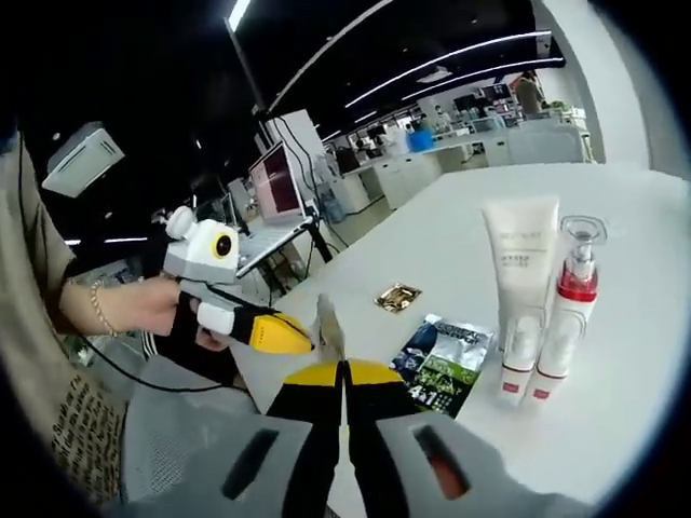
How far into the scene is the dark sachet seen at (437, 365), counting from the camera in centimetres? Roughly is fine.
23 cm
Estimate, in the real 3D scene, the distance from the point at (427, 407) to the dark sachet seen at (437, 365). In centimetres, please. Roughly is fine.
6 cm
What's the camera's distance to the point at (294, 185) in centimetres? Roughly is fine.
59 cm
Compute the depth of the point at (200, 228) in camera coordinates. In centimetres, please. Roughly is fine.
19 cm
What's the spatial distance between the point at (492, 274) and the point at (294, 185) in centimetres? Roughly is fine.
52 cm
